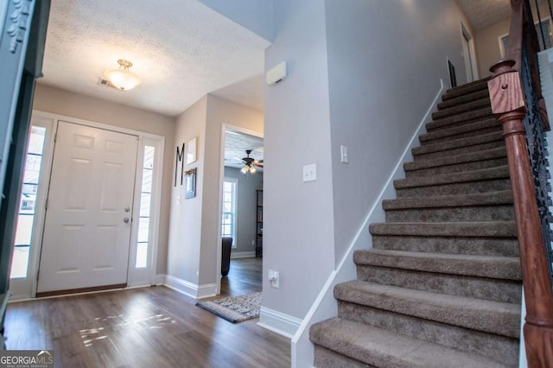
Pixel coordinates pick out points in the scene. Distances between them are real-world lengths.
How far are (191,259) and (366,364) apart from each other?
273 centimetres

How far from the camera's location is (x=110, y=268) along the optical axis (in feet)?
12.5

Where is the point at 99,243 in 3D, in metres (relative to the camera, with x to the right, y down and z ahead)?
(-2.36, 0.79, 3.78)

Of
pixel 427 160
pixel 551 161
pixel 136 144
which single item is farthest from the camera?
pixel 136 144

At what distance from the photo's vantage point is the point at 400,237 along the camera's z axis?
211cm

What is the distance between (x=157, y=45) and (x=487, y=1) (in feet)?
19.9

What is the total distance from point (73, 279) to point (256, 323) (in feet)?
8.52

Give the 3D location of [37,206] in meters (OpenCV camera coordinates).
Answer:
(-2.88, 0.28, 3.41)

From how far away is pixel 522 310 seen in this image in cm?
114

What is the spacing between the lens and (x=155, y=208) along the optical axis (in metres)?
4.29

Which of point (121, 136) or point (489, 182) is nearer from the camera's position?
point (489, 182)

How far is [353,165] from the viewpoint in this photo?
7.42ft

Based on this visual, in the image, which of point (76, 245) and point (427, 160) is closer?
point (427, 160)

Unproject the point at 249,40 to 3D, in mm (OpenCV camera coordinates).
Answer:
(-271, -1431, 2812)

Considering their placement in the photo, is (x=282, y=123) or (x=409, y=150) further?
(x=409, y=150)

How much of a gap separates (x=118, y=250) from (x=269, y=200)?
2.63 metres

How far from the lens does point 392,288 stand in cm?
175

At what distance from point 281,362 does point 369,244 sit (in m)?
1.08

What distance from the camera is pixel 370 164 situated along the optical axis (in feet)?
8.04

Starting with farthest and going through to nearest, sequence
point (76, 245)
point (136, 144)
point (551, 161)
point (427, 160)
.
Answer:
point (136, 144) → point (76, 245) → point (427, 160) → point (551, 161)

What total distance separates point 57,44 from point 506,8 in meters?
7.33

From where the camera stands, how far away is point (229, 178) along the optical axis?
848 centimetres

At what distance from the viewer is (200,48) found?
2.95m
